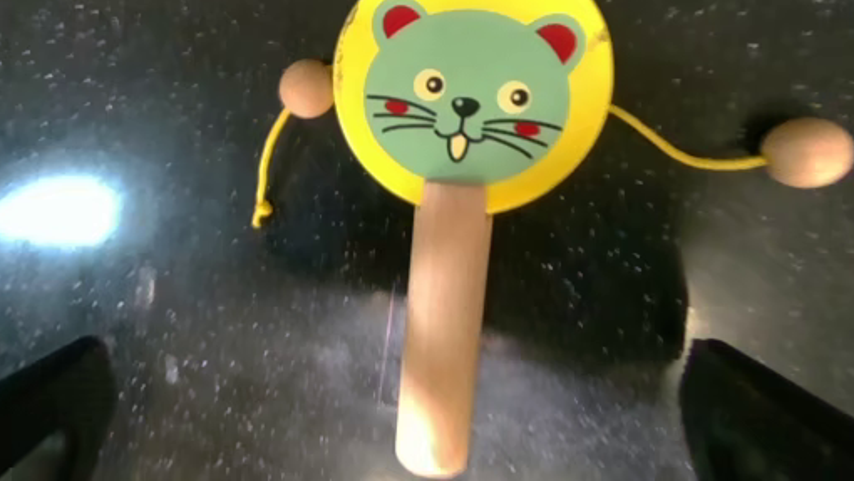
Should the gripper move down or up in the image to stay away from the rattle drum?
(A) up
(B) down
(B)
in the picture, is the rattle drum down or up relative to the wooden handle?
(A) down
(B) up
(B)
Would you say the gripper sits to the left of the wooden handle?
(A) No
(B) Yes
(B)
State whether the gripper appears to the left or right of the rattle drum in the photo.
(A) left
(B) right
(A)
Does pushing the gripper 1.8 inches ahead make its fingertips overshoot the rattle drum?
(A) No
(B) Yes
(B)
